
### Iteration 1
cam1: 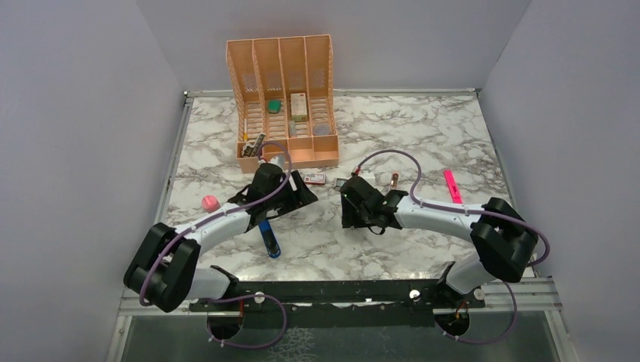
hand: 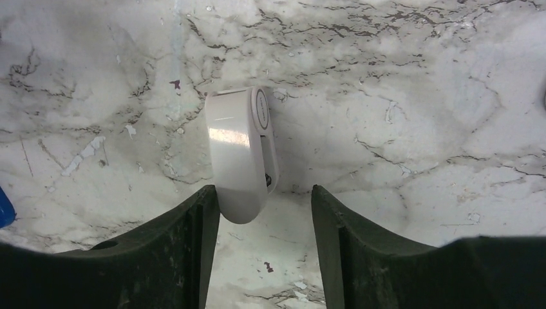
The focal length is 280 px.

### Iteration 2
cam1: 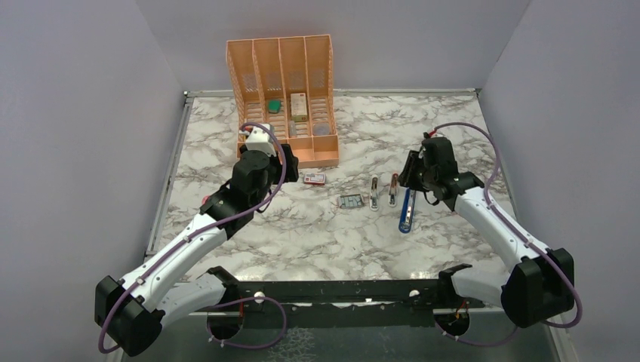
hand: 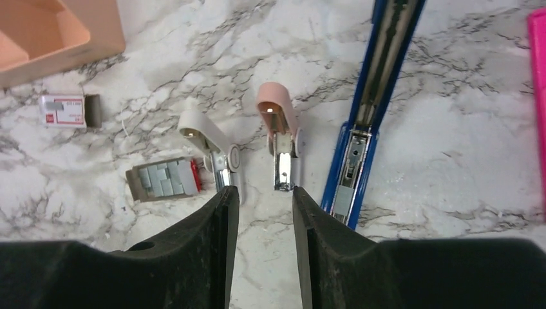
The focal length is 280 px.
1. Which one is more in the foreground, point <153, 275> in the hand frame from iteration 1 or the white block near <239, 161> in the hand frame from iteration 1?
point <153, 275> in the hand frame from iteration 1
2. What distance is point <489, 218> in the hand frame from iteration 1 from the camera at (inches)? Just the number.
6.1
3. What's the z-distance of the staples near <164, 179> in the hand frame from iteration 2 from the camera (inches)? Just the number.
11.7
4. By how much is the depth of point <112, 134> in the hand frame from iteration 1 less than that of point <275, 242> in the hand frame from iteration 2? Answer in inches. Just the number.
3.7
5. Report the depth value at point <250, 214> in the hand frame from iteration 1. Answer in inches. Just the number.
5.3
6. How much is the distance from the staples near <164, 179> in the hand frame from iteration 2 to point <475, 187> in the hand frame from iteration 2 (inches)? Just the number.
11.4
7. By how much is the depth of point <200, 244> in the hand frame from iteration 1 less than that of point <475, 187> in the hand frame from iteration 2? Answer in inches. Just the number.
4.5
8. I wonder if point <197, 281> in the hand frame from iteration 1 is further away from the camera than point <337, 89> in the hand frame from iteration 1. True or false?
false
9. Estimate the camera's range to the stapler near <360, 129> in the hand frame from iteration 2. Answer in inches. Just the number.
8.4
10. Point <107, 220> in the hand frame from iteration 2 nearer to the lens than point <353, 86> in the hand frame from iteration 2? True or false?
false
